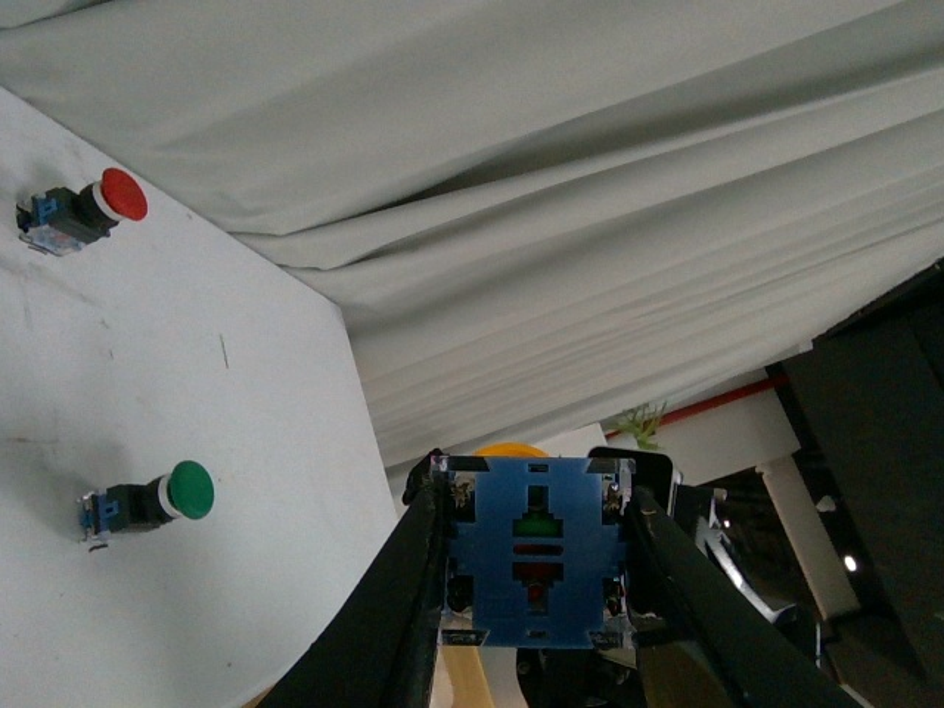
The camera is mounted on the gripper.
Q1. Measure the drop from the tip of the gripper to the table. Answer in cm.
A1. 30.1

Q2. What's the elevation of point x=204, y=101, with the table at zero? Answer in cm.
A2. 12.1

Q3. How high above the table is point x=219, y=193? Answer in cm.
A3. 4.9

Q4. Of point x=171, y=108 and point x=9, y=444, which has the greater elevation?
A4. point x=171, y=108

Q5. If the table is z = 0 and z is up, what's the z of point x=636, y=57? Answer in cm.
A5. 48.4

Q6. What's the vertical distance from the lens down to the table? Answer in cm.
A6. 31.2

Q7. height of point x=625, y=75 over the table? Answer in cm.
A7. 47.4

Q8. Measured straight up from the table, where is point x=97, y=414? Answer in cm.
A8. 0.0

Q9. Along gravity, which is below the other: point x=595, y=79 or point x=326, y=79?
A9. point x=326, y=79

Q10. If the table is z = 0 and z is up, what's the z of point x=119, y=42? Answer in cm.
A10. 10.8

